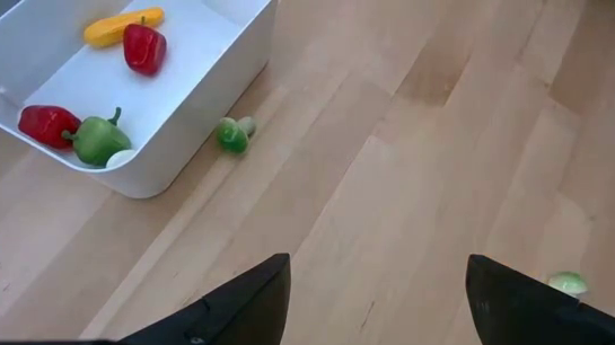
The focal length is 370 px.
fingertips → the white bin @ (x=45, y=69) (cm):
32.0
